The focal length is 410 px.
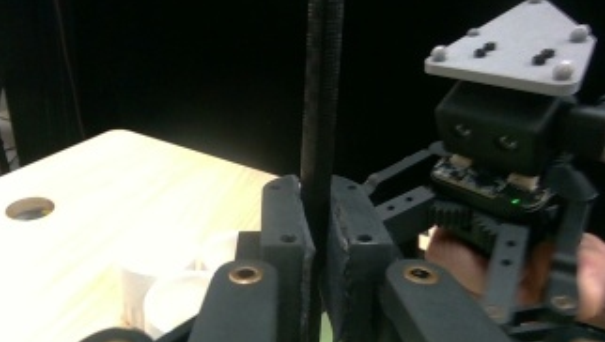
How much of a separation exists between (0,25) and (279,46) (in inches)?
33.00

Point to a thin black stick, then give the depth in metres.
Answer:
(322, 79), 0.087 metres

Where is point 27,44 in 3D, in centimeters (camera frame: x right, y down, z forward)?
(-88.2, -40.7, 124.4)

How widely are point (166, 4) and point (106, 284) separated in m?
1.12

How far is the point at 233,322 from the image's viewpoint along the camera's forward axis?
59mm

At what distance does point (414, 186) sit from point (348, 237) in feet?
0.49

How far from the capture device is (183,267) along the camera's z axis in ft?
1.02

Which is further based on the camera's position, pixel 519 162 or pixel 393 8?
pixel 393 8

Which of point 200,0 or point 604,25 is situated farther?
point 200,0

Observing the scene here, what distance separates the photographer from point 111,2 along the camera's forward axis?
131.9cm

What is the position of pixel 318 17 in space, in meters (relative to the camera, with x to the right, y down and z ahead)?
(0.003, -0.031, 0.083)

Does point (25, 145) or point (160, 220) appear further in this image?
point (25, 145)

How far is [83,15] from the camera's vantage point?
4.485 ft

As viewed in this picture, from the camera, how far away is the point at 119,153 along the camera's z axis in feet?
1.95

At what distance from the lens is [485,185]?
191 mm

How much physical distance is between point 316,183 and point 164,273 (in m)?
0.24

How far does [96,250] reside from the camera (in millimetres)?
400

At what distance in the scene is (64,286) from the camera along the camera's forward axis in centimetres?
35.1
